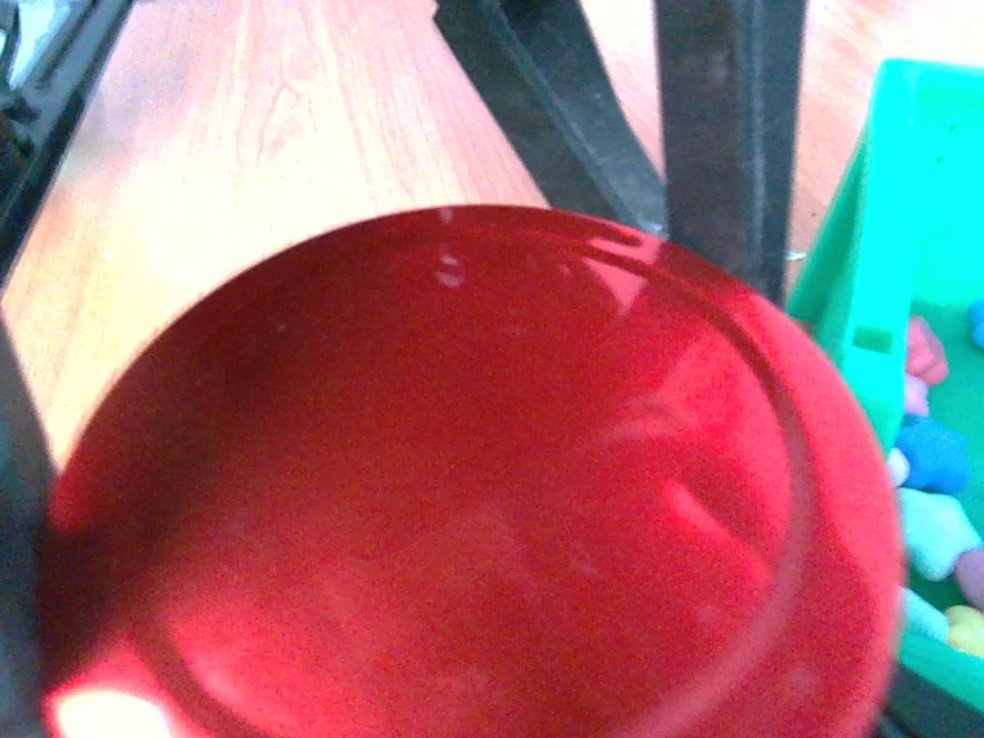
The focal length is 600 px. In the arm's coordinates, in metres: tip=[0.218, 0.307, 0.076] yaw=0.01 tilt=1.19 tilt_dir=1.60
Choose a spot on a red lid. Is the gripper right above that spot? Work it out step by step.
Red lid: at (469, 472)
Going straight down, the gripper lands at: (499, 581)
Gap right in the picture ≈ 0.001 m
Gap up in the picture ≈ -0.014 m, after correcting for the viewing angle (in raw pixels, the point is above the landing spot)
Picture right, in the arm's axes = (cos(yaw), sin(yaw)) = (cos(0.01), sin(0.01)) = (1.000, 0.010)
Picture up, in the arm's axes = (-sin(yaw), cos(yaw)) = (-0.010, 1.000)
Move = gap right × picture right + gap up × picture up = 0.001 × (1.000, 0.010) + (-0.014) × (-0.010, 1.000) = (0.001, -0.014) m
Goal = tip + move = (0.218, 0.307) + (0.001, -0.014) = (0.219, 0.293) m
Distance to move = √(0.001² + (-0.014)²) = 0.014 m
Lined up (within 0.02 m)? 0.014 < 0.02, so yes
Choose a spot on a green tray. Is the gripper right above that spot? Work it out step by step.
Green tray: at (900, 245)
Going straight down, the gripper lands at: (499, 581)
Gap right in the picture ≈ 0.084 m
Gap up in the picture ≈ 0.063 m
Picture right, in the arm's axes = (cos(yaw), sin(yaw)) = (cos(0.01), sin(0.01)) = (1.000, 0.010)
Picture up, in the arm's axes = (-sin(yaw), cos(yaw)) = (-0.010, 1.000)
Move = gap right × picture right + gap up × picture up = 0.084 × (1.000, 0.010) + 0.063 × (-0.010, 1.000) = (0.083, 0.064) m
Goal = tip + move = (0.218, 0.307) + (0.083, 0.064) = (0.301, 0.371) m
Distance to move = √(0.083² + 0.064²) = 0.105 m
Lined up (within 0.02 m)? 0.105 ≥ 0.02, so no
